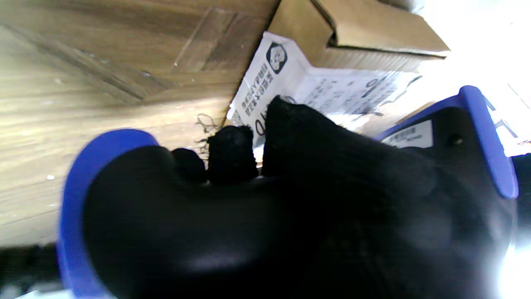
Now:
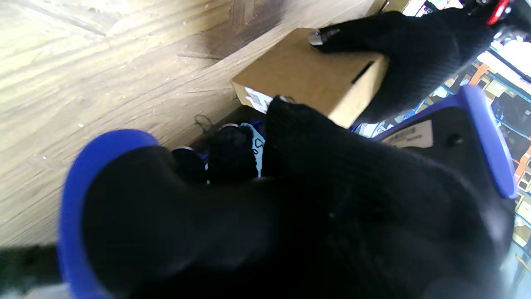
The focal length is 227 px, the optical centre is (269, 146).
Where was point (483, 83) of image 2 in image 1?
hidden
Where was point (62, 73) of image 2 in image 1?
[57, 126]
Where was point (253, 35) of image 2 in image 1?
hidden
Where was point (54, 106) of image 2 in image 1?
[24, 156]
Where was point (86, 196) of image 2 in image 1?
on the gripper
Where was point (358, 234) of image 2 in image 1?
on the gripper
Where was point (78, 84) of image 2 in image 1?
[73, 139]
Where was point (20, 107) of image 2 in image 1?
out of view
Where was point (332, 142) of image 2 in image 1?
on the gripper
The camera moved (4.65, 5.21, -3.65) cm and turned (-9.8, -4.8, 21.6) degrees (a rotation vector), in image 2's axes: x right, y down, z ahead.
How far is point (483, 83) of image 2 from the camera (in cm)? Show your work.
In image 1: hidden, so can't triangulate
Depth ≈ 100.6 cm
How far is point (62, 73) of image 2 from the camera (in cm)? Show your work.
In image 1: (57, 126)
Lens distortion: small
With the camera's turn undone = (57, 126) rotated by (9.8, 4.8, -21.6) degrees = (90, 161)
Disparity in y = 161 − 73 = 88 px
Pixels from centre = 161 − 146 = 15 px
Depth = (focal length × move down − pixels from centre × move ahead) / disparity = (227 × 5.21 − 15 × (-3.65)) / 88 = (1182.67 − (-54.75)) / 88 = 1237.42 / 88 = 14.1 cm
